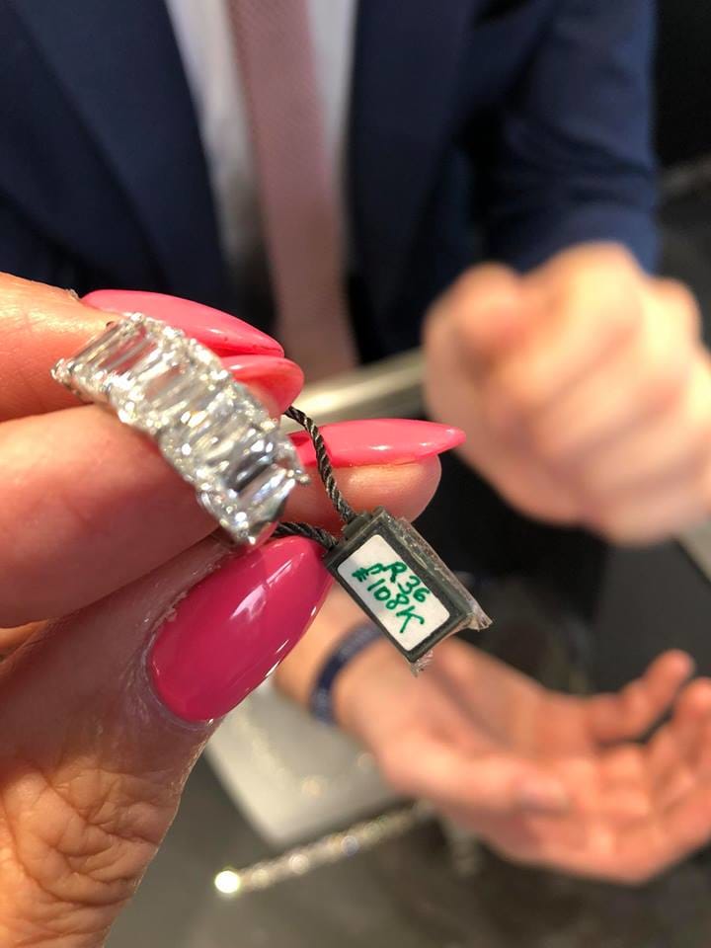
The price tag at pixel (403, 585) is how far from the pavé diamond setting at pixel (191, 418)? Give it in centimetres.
Somewhere around 2.4 cm.
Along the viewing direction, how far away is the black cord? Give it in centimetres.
I'd say 10.8 cm.
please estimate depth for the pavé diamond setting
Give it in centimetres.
It's about 9.5 cm away.
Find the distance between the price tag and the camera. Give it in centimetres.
Roughly 10.6 cm from the viewpoint.
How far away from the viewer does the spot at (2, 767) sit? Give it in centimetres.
About 10.7 cm.
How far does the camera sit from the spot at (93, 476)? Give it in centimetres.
About 9.3 cm from the camera.
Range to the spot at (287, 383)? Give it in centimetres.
It's roughly 10.4 cm from the lens.
